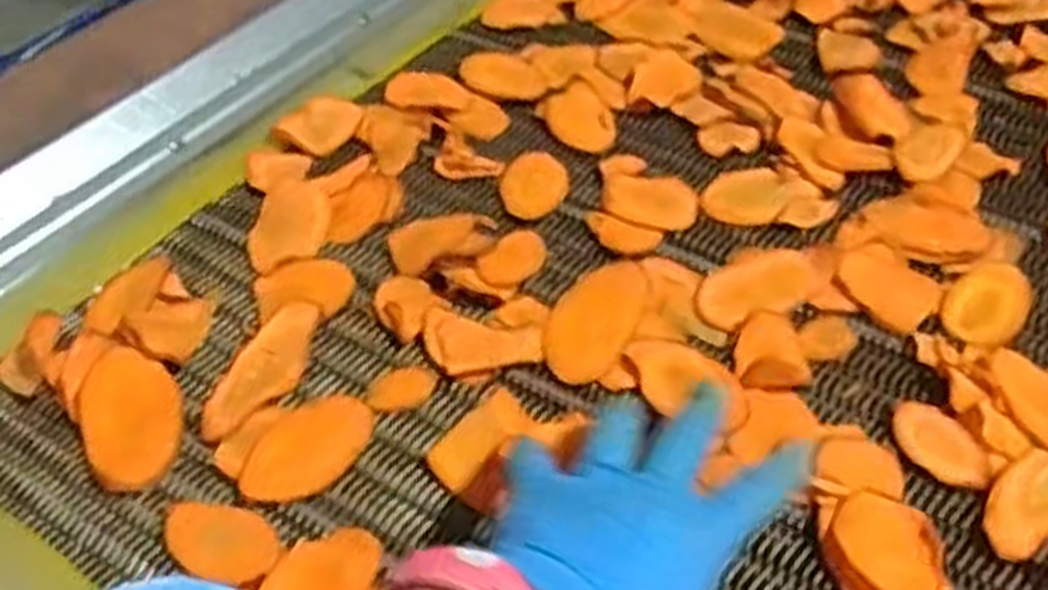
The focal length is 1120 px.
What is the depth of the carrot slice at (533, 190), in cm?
62.4
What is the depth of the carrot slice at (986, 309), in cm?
54.8
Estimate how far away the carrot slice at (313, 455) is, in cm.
50.5
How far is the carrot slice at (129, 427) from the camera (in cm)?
51.4
